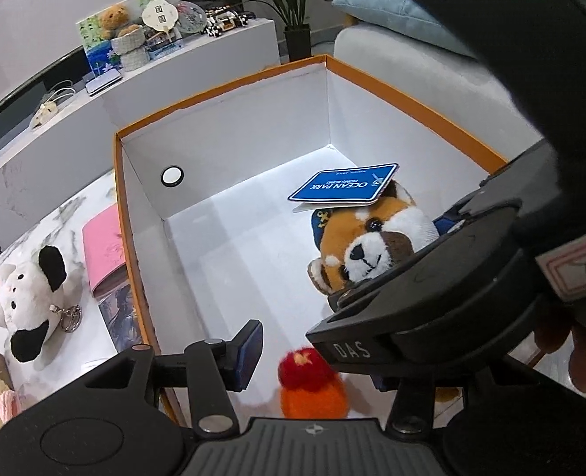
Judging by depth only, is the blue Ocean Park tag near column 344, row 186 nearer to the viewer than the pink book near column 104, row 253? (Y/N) Y
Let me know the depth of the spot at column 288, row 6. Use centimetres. 126.2 cm
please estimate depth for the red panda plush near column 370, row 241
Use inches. 5.9 in
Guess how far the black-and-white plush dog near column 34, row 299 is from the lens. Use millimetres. 227 mm
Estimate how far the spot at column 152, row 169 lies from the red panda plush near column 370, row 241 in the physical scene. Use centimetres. 21.9 cm
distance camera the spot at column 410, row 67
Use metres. 0.569 m
